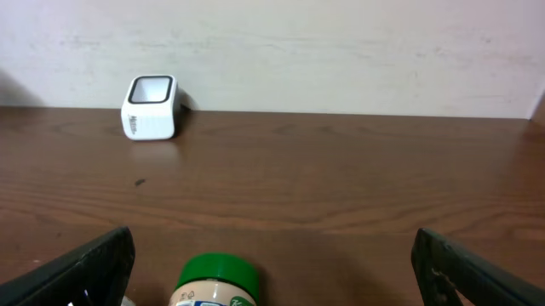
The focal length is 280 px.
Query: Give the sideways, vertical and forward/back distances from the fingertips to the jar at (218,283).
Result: Left 36 millimetres; down 93 millimetres; forward 65 millimetres
